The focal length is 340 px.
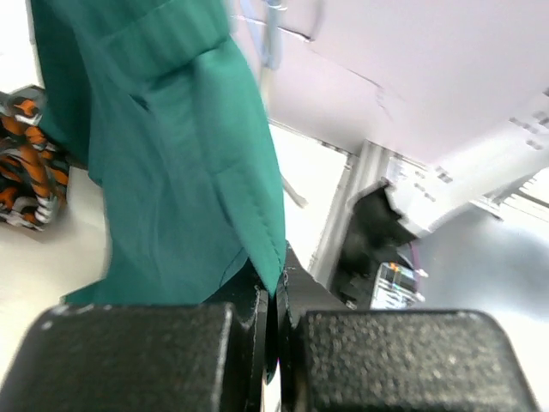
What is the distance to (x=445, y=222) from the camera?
2.058 feet

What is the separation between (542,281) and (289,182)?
1.624 ft

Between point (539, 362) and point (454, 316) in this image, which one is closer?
point (454, 316)

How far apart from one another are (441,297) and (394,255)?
165 millimetres

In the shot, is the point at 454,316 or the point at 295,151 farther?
the point at 295,151

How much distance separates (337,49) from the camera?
24.26 inches

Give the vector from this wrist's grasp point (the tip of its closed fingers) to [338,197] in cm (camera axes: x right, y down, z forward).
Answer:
(12.4, -3.3, 47.2)

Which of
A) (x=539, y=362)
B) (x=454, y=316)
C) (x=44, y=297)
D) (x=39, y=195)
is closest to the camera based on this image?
(x=454, y=316)

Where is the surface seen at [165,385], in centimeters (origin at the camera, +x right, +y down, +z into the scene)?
(-1.0, 1.6, 3.0)

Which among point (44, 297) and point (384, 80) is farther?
point (384, 80)

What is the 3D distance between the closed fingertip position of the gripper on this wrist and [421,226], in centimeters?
30.0

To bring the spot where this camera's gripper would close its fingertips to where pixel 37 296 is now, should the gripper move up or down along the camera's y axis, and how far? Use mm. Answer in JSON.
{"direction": "down", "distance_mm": 94}

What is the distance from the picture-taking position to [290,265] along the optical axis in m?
0.110

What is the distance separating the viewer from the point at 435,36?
543mm

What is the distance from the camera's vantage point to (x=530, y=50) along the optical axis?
50.7 cm

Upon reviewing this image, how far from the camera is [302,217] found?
564 mm

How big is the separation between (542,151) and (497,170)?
4.0 cm

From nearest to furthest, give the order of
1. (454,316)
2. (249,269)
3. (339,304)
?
(454,316), (339,304), (249,269)

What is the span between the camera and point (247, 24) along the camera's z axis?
618 mm

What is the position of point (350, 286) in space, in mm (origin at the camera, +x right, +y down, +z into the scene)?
(114, 117, 485)

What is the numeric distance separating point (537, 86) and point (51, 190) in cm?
72.1

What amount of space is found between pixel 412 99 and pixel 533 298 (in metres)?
0.411

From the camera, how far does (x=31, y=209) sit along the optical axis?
43.0cm

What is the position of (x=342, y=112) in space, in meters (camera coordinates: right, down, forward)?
(0.147, -0.196, 0.697)

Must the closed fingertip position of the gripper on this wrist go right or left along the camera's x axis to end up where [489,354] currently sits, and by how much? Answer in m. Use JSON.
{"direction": "right", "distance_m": 0.022}

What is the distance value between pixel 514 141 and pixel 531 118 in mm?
25

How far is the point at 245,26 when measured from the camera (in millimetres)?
638
